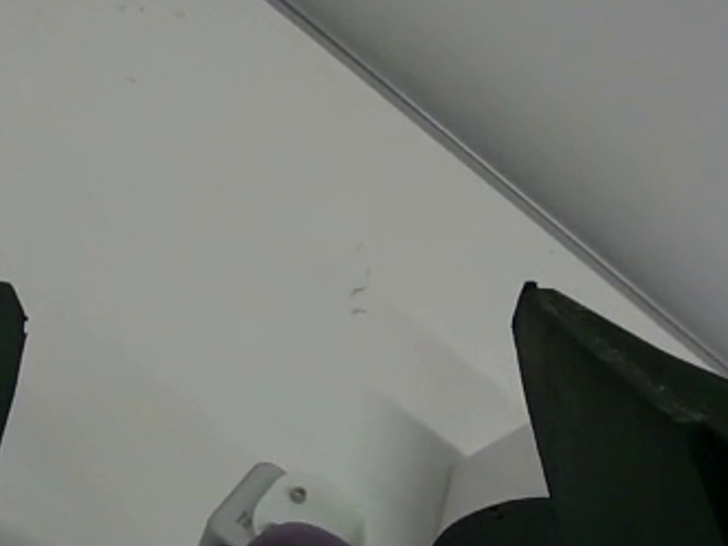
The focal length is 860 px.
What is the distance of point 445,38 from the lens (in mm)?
815

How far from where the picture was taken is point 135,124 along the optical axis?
0.58 metres

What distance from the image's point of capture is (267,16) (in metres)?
0.72

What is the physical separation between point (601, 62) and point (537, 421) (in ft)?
2.31

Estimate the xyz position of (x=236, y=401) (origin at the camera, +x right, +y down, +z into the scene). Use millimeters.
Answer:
(-77, 76, 519)

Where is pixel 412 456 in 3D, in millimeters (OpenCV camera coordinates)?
(30, 118, 577)

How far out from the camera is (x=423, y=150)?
2.465 feet

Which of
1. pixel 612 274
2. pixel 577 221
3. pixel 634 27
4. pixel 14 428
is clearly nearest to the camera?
pixel 14 428

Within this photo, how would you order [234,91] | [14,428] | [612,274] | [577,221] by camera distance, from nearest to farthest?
[14,428] → [234,91] → [612,274] → [577,221]

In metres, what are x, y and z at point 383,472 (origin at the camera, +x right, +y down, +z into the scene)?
(0.011, 0.124, 0.557)

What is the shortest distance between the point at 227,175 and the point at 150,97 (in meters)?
0.08

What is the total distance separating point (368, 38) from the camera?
838mm

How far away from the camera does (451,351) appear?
2.126 feet

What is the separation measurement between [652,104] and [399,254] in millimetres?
307

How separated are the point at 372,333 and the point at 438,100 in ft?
1.11

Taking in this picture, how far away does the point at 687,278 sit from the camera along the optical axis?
3.006 ft

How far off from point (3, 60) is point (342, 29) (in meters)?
0.38

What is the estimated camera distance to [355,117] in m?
0.72

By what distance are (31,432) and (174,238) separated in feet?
0.53

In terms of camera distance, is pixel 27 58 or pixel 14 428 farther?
pixel 27 58

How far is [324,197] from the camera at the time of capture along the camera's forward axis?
25.59 inches

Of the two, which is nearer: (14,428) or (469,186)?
(14,428)
